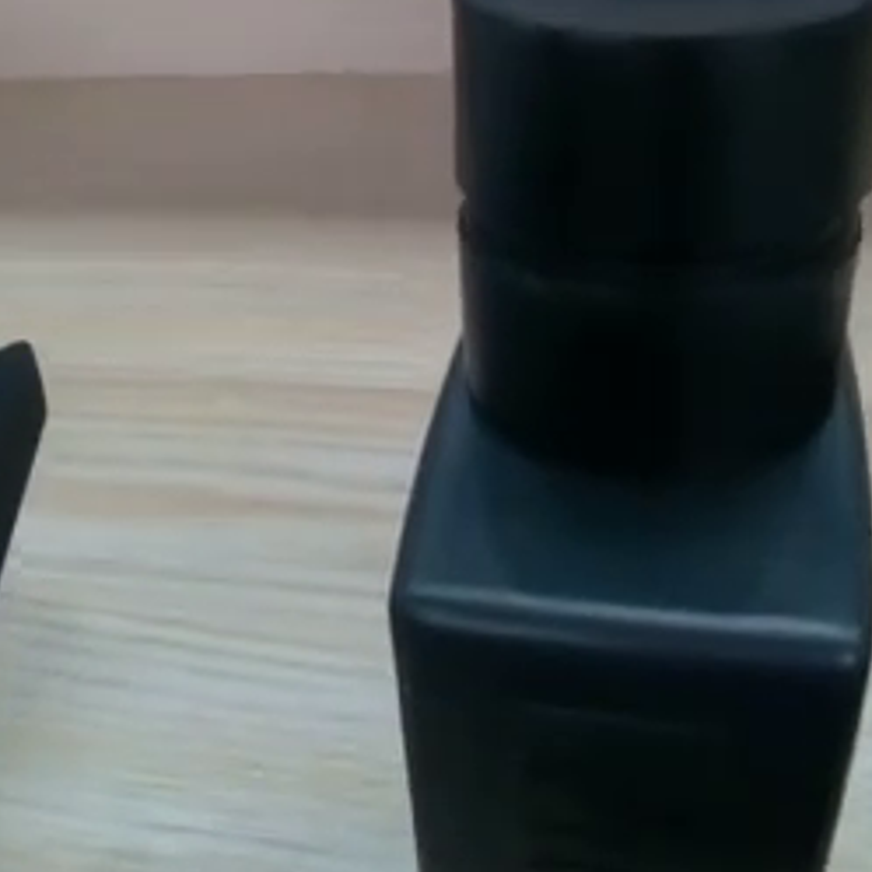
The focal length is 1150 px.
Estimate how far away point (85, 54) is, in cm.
48.8
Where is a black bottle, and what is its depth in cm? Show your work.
Position in the image: (656, 495)
Edges: (425, 438), (862, 456)
Size in the image = √((862 - 425)² + (456 - 438)²) = 437 px
Physical size ≈ 3.3 cm
Distance = focal length × physical size / size in the image = 1150 × 3.3 / 437 = 8.7 cm
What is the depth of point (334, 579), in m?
0.230
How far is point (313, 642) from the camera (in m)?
0.217
